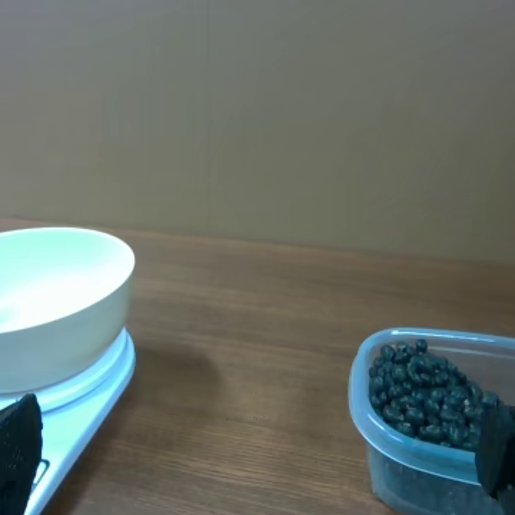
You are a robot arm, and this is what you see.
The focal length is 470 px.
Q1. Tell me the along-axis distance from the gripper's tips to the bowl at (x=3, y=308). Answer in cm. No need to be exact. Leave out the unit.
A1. 26

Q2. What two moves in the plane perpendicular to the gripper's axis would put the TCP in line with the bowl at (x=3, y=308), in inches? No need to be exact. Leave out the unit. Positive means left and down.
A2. +9, +5

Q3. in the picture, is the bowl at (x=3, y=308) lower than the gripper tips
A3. no

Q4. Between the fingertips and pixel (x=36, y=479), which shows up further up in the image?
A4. the fingertips

